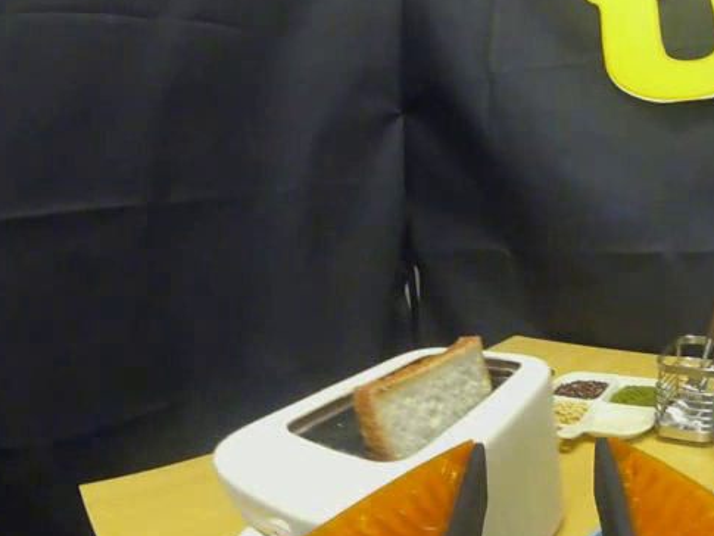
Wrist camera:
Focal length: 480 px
(1) I want to know how far point <483, 53> is from the camera.
[1] 1.365m [2] 0.861m
Solution: [2]
(2) How far from point <283, 39> is point <636, 318>?
[1] 1.426m [2] 0.347m [3] 0.891m [4] 0.556m
Solution: [3]
(3) Say whether point <152, 457> sits closer to the lens than point <636, 318> does.
[1] No [2] Yes
Solution: [1]
(4) Compare point <564, 242> with point <359, 242>: which one is closer to the camera?
[1] point <359, 242> [2] point <564, 242>
Solution: [2]
